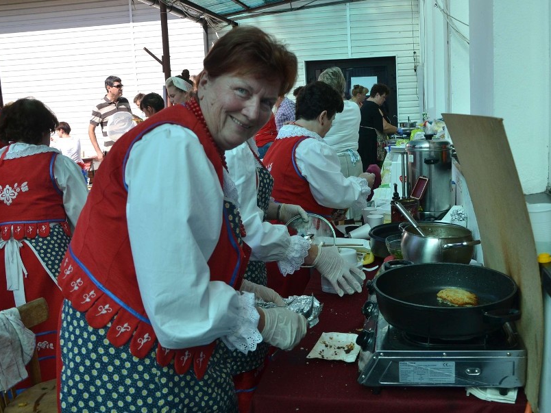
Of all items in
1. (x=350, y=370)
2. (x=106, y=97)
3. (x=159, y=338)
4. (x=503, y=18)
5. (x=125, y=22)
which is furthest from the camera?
(x=125, y=22)

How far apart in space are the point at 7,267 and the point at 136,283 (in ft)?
7.19

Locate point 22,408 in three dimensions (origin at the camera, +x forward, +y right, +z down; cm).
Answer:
(230, -107, 85)

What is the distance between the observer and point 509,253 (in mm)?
1579

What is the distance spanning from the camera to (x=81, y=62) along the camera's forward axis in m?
12.7

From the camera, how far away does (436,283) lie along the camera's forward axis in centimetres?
179

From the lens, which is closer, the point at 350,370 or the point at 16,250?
the point at 350,370

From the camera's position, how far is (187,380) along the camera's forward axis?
4.69 ft

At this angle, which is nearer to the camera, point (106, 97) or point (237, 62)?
point (237, 62)

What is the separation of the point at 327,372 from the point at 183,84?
3516 mm

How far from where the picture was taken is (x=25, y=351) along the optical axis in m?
2.20

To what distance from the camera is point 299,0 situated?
474 inches

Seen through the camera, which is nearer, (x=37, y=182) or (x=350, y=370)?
(x=350, y=370)

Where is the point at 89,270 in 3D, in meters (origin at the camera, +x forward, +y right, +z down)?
(1.40, -0.48, 0.16)

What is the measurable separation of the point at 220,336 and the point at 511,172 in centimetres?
82

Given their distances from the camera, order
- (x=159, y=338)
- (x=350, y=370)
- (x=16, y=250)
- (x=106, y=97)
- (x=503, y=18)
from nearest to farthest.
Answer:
(x=159, y=338) < (x=350, y=370) < (x=503, y=18) < (x=16, y=250) < (x=106, y=97)

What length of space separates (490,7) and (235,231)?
1440mm

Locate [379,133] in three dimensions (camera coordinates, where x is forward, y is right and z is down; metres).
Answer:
(8.38, 1.60, -1.13)

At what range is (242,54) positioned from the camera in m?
1.37

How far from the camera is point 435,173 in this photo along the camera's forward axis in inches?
142

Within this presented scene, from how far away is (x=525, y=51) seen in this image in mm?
2071

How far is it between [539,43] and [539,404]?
4.37 feet

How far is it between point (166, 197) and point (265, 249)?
1.11 metres
